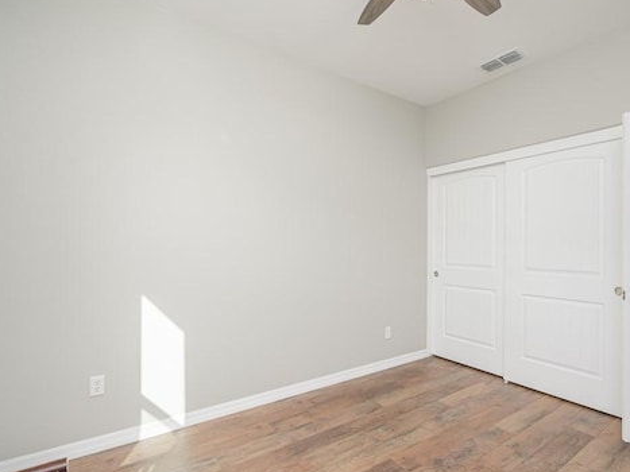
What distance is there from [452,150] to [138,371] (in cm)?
332

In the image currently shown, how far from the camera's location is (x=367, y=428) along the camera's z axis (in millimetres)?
2343

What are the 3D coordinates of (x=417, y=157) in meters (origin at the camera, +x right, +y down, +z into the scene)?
(1.14, -0.86, 3.80)

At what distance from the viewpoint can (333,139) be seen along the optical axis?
3222 mm

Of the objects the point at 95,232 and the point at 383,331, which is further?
the point at 383,331

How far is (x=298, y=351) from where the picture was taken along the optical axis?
298 cm

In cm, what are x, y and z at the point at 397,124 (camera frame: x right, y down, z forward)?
(88, -116, 365)

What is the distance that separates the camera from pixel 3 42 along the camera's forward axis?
212 cm

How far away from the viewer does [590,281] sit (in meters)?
2.49

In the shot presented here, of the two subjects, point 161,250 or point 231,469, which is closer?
point 231,469

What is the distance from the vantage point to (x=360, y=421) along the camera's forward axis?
8.00 ft

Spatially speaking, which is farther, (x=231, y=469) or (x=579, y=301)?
(x=579, y=301)

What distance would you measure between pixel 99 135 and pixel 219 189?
0.76 m

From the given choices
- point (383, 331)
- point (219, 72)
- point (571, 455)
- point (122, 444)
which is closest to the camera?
point (571, 455)

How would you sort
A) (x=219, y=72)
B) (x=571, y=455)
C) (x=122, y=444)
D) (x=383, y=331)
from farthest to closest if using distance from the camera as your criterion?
(x=383, y=331) → (x=219, y=72) → (x=122, y=444) → (x=571, y=455)

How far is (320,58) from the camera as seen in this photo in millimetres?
3005

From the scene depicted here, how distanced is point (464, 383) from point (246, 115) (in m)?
2.90

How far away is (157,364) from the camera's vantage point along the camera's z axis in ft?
7.94

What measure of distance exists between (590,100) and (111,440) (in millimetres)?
4033

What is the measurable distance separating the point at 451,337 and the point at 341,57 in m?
2.89

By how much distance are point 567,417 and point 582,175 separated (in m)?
1.81

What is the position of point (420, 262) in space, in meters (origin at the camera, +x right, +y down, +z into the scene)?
(1.17, 0.29, 3.78)

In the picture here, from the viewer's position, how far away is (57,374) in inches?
85.5
